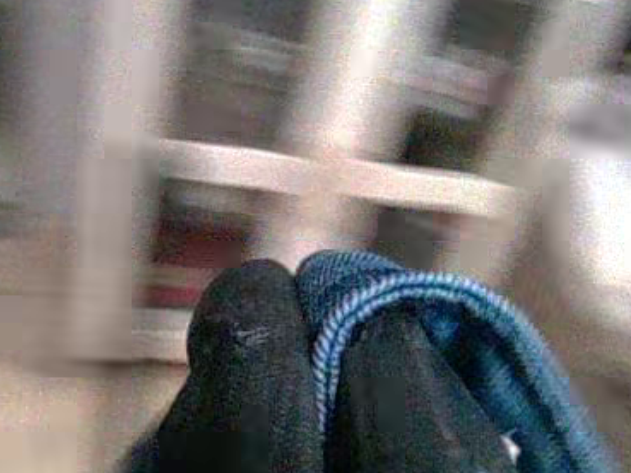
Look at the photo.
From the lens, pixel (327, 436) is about 67mm away.
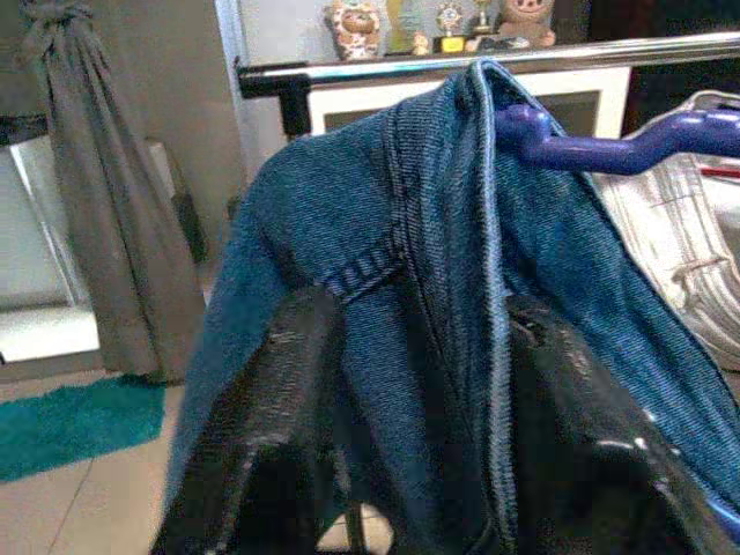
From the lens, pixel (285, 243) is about 127mm away.
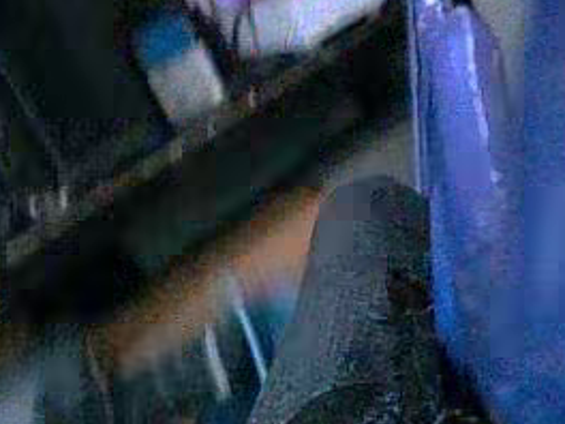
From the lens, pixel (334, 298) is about 72mm away.
